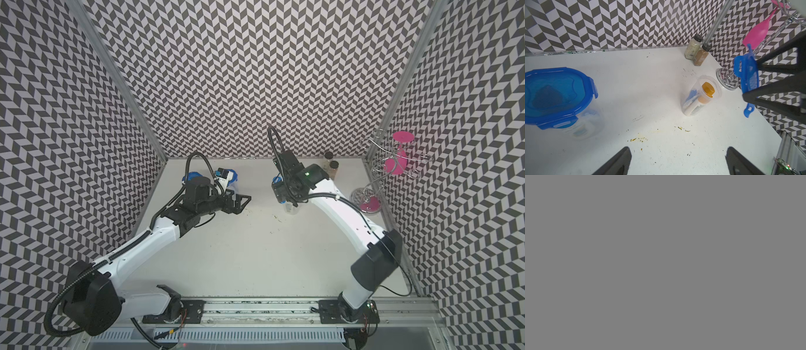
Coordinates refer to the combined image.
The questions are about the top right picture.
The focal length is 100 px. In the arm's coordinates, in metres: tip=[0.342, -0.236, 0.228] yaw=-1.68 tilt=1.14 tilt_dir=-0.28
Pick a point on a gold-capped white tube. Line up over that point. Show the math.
Gold-capped white tube: at (708, 90)
Spot straight below the gripper: (646, 163)
Gap right in the image ≈ 0.139 m
Gap up in the image ≈ 0.168 m
Image right, in the arm's axes = (cos(yaw), sin(yaw)) = (cos(-1.68), sin(-1.68)) = (-0.109, -0.994)
Image up, in the arm's axes = (-sin(yaw), cos(yaw)) = (0.994, -0.109)
Move = gap right * image right + gap up * image up = 0.139 * (-0.109, -0.994) + 0.168 * (0.994, -0.109) = (0.152, -0.156) m
Goal = tip + move = (0.342, -0.236) + (0.152, -0.156) = (0.494, -0.392) m
Length of the move = sqrt(0.152^2 + (-0.156)^2) = 0.218 m
Lined up to begin with (within 0.02 m)? 0.218 >= 0.02, so no
